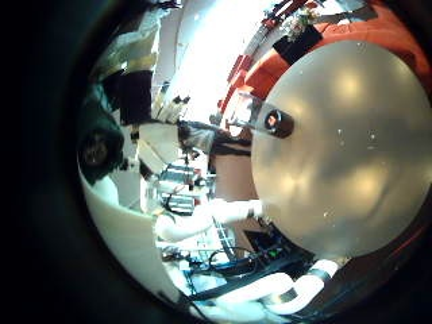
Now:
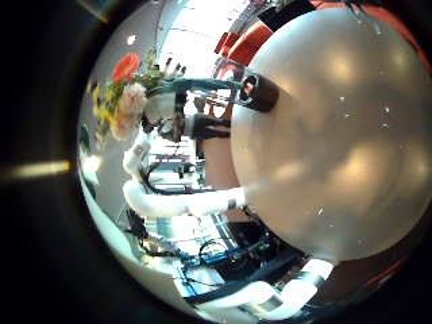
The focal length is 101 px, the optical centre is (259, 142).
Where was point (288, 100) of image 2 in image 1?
[302, 130]
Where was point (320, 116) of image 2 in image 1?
[326, 144]
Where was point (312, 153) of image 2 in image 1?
[320, 171]
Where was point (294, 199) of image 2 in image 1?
[306, 208]
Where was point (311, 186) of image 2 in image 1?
[319, 197]
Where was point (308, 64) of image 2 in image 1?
[318, 101]
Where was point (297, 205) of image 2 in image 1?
[308, 213]
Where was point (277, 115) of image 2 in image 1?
[293, 140]
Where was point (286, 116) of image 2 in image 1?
[301, 143]
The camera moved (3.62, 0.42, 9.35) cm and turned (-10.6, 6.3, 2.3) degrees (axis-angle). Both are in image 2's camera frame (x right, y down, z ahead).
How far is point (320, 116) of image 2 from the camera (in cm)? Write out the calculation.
In image 1: (326, 144)
Lens distortion: too large to triangulate
Estimated depth ≈ 21.3 cm
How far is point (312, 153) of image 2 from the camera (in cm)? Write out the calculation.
In image 1: (320, 171)
Lens distortion: too large to triangulate
Estimated depth ≈ 22.6 cm
